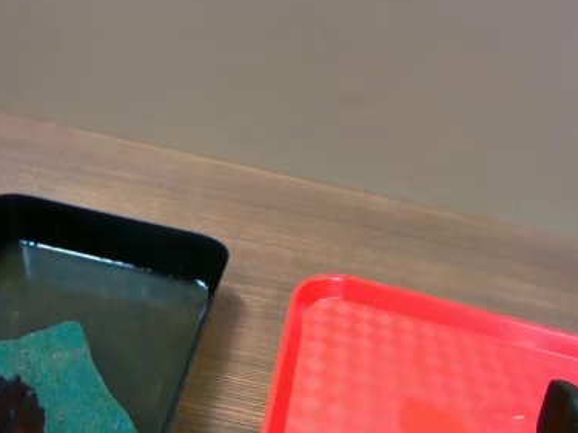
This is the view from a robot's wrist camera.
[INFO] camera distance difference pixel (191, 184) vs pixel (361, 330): 16.1 centimeters
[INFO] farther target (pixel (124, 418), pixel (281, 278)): pixel (281, 278)
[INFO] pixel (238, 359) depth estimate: 33.3 centimeters
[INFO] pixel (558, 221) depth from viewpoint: 62.6 centimeters
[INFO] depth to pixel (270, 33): 54.6 centimeters
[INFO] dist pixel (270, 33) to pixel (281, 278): 27.8 centimeters
